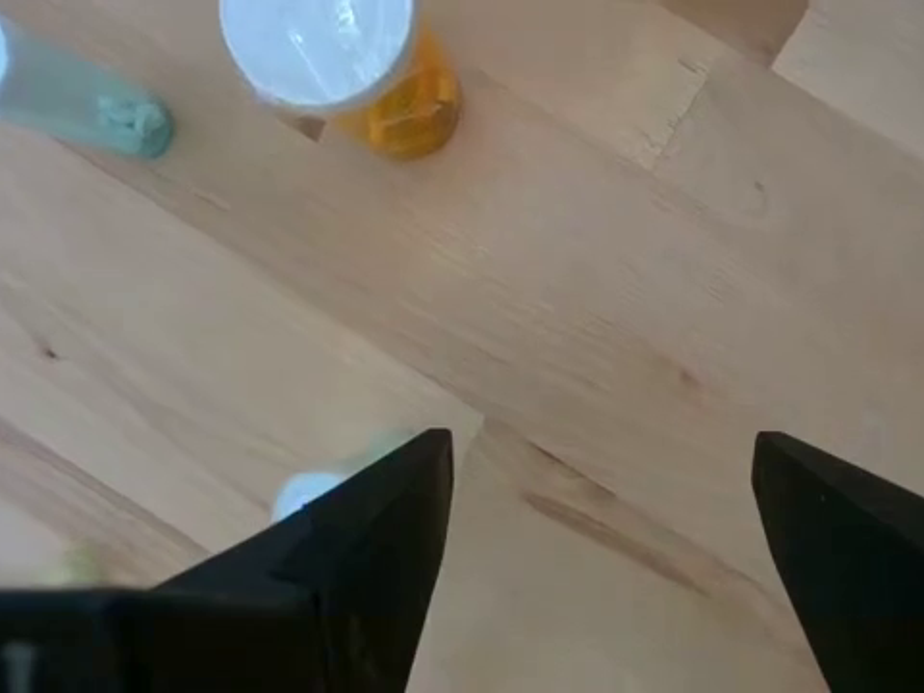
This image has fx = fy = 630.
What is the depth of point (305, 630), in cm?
5.6
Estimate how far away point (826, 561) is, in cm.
8.3
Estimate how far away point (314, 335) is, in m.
0.21
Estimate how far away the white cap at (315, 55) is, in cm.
14.5
